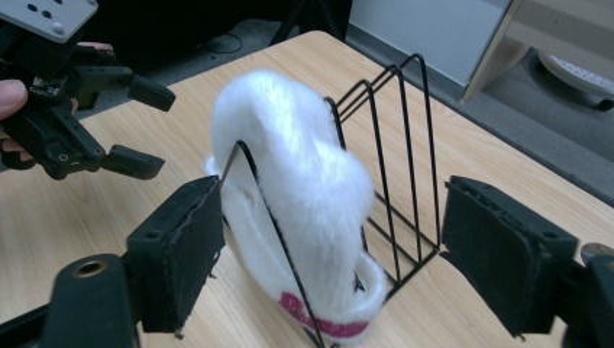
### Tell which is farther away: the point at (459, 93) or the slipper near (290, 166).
The point at (459, 93)

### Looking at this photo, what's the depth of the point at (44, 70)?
22.1 cm

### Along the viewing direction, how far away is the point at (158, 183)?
36.8 cm

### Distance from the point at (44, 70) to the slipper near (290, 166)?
19.6 cm

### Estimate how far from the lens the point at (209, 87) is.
48.4 cm

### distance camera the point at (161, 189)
36.2 cm

